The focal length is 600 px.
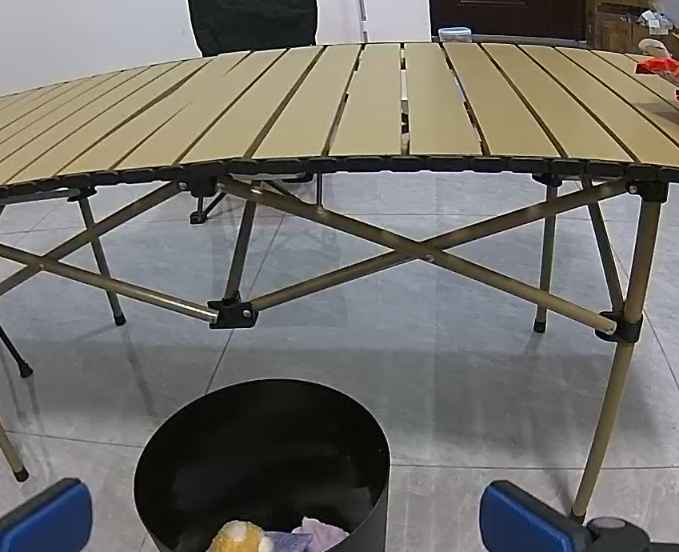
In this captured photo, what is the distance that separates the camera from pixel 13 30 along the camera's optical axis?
2002 millimetres

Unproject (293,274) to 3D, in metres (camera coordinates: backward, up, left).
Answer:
(-1.256, 0.003, 0.096)

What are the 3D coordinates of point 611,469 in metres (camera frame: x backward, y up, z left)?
(-0.751, -0.261, -0.392)

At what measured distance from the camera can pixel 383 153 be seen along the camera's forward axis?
426 mm

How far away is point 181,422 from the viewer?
1.720 ft

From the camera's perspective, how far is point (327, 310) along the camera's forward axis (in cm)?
113.3

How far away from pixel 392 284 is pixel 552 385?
402mm

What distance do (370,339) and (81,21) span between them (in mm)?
1778

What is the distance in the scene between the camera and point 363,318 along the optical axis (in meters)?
1.104

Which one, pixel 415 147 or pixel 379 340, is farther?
pixel 379 340

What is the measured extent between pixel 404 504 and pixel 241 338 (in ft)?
1.544

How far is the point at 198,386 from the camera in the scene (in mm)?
967

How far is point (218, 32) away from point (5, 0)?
114.7cm

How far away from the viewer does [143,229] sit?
152.2 centimetres

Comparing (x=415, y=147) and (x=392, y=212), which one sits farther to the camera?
(x=392, y=212)

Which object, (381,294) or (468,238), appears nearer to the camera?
(468,238)

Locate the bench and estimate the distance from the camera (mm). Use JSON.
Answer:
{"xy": [286, 110], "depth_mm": 557}

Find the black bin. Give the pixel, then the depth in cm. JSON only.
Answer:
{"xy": [262, 535], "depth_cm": 52.7}

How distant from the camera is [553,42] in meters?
3.826
